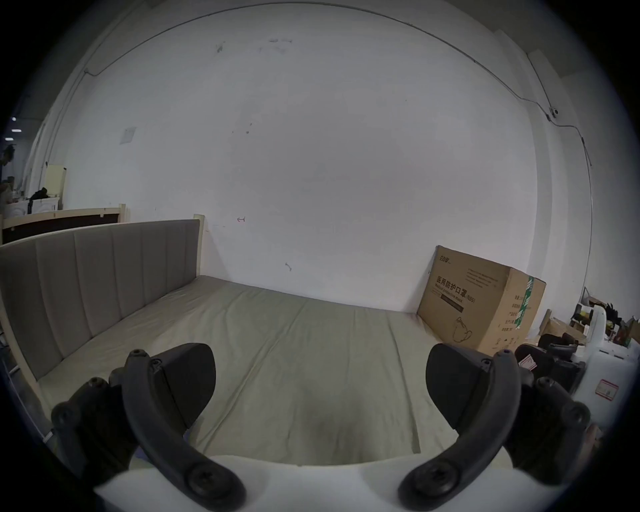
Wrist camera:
Which object, the spot at [206, 269] or the spot at [249, 357], has more distance to the camera?
[A] the spot at [206, 269]
[B] the spot at [249, 357]
A
what is distance between the spot at [335, 266] and the spot at [456, 262]
[A] 378 millimetres
[B] 734 millimetres
B
What's the camera's distance to the spot at [371, 293]?
[A] 1811 millimetres
[B] 1174 millimetres
B
Estimate the distance that separates the spot at [446, 124] and the spot at [249, 357].
[A] 1749 millimetres
[B] 892 millimetres
A
How far back from the lens is the spot at [335, 266]?
[A] 1133 millimetres
[B] 647 millimetres
A
